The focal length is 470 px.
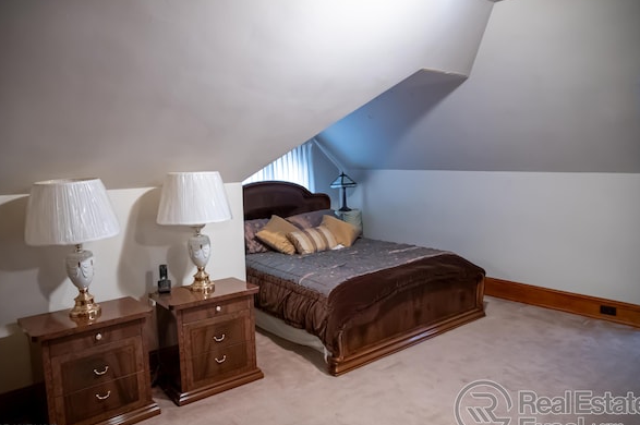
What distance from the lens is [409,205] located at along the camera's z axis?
535 cm

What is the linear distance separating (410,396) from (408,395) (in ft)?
0.06

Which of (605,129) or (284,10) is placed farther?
(605,129)

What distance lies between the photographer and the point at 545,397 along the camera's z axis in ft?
8.74

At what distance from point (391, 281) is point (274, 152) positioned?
48.7 inches

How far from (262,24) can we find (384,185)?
349 cm

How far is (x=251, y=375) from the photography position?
2.93 metres

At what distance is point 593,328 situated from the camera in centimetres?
367

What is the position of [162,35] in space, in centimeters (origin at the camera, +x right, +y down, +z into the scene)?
(-71, -80, 214)

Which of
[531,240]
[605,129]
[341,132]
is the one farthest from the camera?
[341,132]

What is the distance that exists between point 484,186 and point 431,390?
2.46m

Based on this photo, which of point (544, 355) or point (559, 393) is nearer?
point (559, 393)

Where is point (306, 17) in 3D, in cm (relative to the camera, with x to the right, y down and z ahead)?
(-7, -100, 244)

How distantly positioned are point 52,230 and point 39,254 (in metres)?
0.57

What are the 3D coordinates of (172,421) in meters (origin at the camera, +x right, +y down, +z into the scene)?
(-0.79, 1.12, 2.51)

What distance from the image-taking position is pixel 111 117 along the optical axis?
241 centimetres

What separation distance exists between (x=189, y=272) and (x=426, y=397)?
1764mm

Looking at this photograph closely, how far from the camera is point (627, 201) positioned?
146 inches

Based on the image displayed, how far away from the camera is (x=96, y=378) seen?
2.40 m

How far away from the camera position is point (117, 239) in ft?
9.65

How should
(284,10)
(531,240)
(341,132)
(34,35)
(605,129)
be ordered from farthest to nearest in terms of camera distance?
1. (341,132)
2. (531,240)
3. (605,129)
4. (284,10)
5. (34,35)

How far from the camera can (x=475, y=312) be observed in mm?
3946

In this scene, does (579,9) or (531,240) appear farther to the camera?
(531,240)
